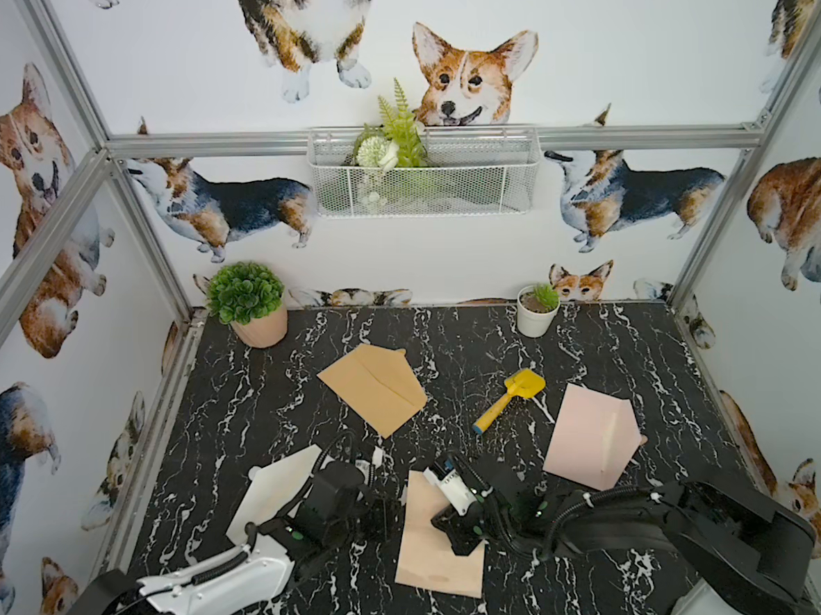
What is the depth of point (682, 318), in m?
1.282
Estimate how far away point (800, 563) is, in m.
0.473
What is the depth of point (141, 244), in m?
1.076
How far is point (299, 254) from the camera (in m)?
1.158
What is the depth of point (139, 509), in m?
0.945
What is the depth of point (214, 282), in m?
1.050
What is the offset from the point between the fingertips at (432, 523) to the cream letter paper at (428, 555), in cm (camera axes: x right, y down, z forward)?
-0.8, 5.0, -1.5
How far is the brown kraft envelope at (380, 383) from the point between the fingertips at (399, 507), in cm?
29.8
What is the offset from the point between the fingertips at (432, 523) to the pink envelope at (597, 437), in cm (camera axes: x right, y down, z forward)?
32.6, -12.6, 12.0
